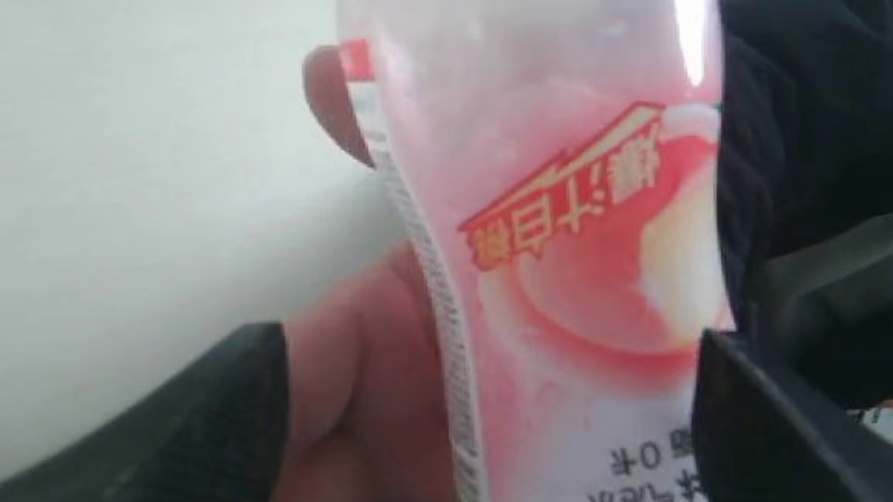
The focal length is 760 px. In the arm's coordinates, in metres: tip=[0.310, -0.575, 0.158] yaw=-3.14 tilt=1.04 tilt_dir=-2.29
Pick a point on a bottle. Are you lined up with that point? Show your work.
Bottle: pixel (531, 33)
Spot straight below the gripper: (57, 414)
Error right in the picture ≈ -0.007 m (measured parallel to the ground, though from here the point appears right of the landing spot)
Error up in the picture ≈ 0.054 m
Picture right, in the arm's axes = (cos(yaw), sin(yaw)) = (cos(-3.14), sin(-3.14)) = (-1.000, -0.002)
Picture up, in the arm's axes = (-sin(yaw), cos(yaw)) = (0.002, -1.000)
Move = error right · picture right + error up · picture up = -0.007 · (-1.000, -0.002) + 0.054 · (0.002, -1.000) = (0.007, -0.054) m
Goal = tip + move = (0.310, -0.575) + (0.007, -0.054) = (0.317, -0.629) m
Distance to move = √(0.007² + (-0.054)²) = 0.054 m
Lined up (within 0.02 m)? 0.054 ≥ 0.02, so no
